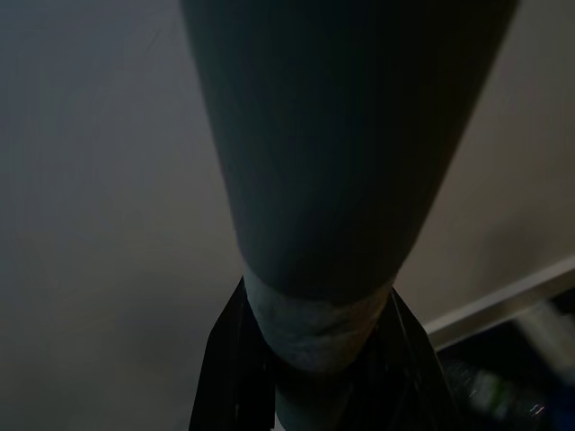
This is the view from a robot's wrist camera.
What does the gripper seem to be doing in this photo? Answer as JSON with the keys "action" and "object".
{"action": "gripping", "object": "long dark rod"}
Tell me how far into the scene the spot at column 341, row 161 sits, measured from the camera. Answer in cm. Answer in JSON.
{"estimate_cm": 5.6}
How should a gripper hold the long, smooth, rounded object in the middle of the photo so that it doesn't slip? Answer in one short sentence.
Close the jaws firmly on opposite sides of it and keep the grip steady.
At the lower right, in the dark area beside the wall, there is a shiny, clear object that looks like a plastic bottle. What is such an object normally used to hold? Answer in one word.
Liquid
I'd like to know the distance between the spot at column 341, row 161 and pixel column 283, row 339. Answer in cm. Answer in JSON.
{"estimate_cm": 3.3}
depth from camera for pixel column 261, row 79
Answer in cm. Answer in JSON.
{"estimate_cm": 5.6}
